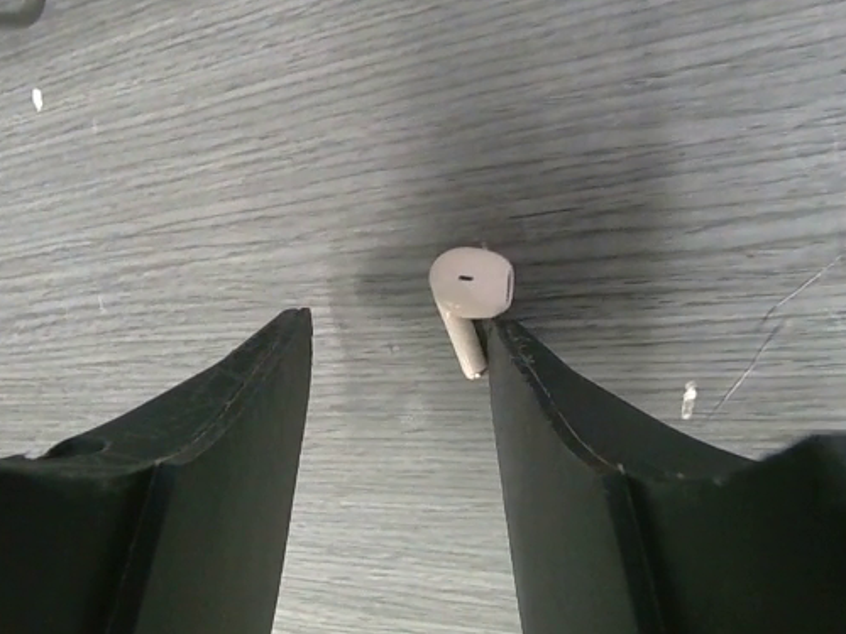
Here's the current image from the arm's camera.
left shift needed to align gripper with the cream-white earbud at pixel x=469, y=276?
[a] No
[b] Yes
Answer:
a
